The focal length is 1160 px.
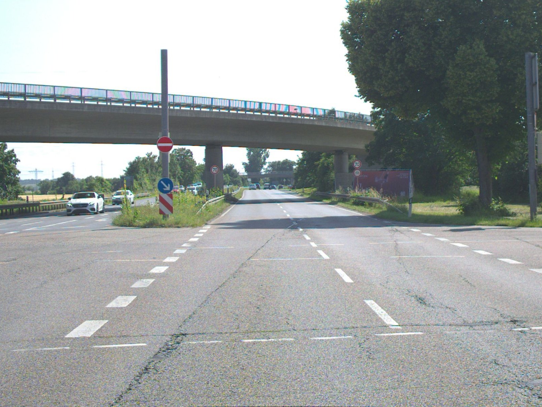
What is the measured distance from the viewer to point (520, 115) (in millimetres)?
53006

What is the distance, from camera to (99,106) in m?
74.6

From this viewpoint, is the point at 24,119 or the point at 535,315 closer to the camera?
the point at 535,315

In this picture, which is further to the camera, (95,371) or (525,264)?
(525,264)

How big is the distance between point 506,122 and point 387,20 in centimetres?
740

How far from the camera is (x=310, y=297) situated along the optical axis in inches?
623

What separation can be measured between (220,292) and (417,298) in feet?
9.44

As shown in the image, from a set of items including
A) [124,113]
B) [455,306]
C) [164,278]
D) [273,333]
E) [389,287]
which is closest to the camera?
[273,333]

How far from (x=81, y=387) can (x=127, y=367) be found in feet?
2.91

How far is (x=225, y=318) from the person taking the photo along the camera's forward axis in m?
13.3

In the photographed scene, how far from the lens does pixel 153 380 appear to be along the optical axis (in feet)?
29.7

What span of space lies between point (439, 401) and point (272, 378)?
58.7 inches

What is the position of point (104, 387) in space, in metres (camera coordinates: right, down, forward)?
(-1.25, 1.37, 8.72)

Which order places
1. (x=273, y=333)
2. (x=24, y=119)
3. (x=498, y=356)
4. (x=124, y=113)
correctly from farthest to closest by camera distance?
1. (x=124, y=113)
2. (x=24, y=119)
3. (x=273, y=333)
4. (x=498, y=356)

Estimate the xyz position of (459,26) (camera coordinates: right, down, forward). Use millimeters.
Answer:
(8272, -7674, 50738)

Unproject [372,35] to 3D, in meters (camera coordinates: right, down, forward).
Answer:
(4.62, -7.59, 52.68)

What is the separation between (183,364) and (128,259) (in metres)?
14.0

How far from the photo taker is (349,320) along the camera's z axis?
12987 millimetres

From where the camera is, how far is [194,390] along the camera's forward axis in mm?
8611

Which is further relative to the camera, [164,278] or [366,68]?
[366,68]

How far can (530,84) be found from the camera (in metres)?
49.7

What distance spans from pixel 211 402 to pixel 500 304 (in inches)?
291

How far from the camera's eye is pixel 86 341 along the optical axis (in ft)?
37.1
